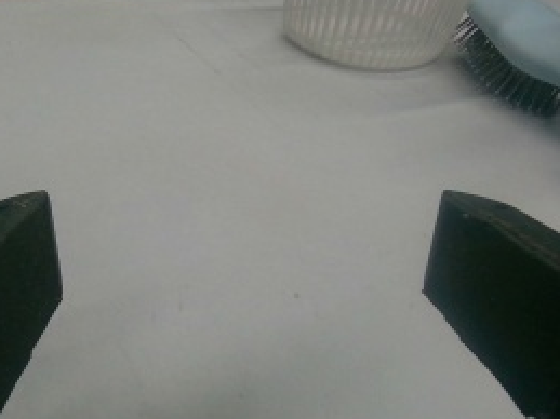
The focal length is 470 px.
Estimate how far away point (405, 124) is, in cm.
27.8
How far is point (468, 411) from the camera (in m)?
0.145
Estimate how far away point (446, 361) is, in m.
0.157
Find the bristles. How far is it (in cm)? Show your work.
Position in the image: (511, 80)
Edge pixels: (457, 37), (557, 116)
Apparent span = √((557 - 457)² + (116 - 37)²) = 127 px
Real span ≈ 8.8 cm
Depth = focal length · real span / apparent span = 470 · 8.8 / 127 = 32.6 cm
